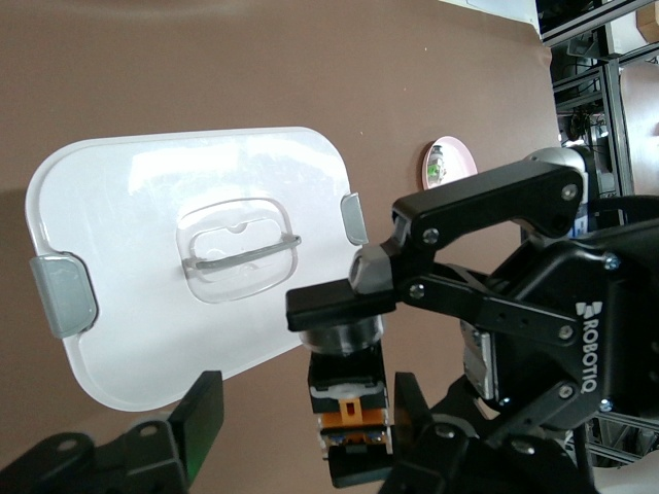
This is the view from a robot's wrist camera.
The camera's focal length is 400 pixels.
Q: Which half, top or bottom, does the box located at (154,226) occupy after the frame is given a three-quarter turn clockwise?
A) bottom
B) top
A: A
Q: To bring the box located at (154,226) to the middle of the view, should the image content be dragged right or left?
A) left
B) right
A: B
